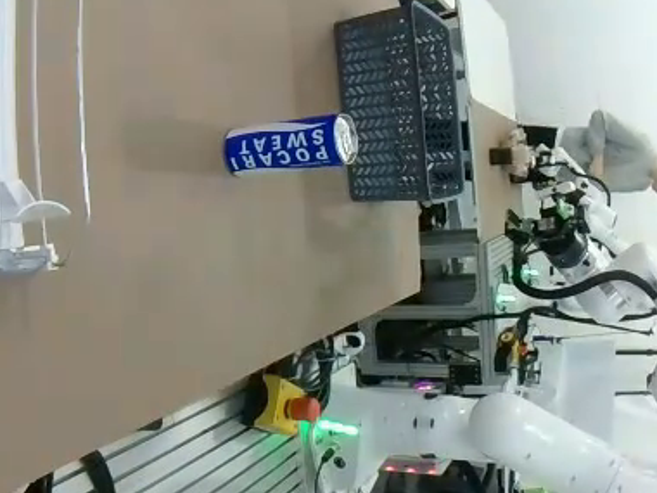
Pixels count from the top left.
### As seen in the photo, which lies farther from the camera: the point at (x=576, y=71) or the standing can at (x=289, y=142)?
The point at (x=576, y=71)

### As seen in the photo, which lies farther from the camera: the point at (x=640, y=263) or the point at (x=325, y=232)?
The point at (x=640, y=263)

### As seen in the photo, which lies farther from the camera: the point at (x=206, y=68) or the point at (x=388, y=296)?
The point at (x=388, y=296)

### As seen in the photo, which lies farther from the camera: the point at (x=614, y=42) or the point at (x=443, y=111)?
The point at (x=614, y=42)

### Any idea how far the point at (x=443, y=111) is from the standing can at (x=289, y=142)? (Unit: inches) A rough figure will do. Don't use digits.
Seventeen inches

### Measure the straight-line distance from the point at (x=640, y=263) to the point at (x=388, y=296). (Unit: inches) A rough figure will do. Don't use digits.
Eighteen inches

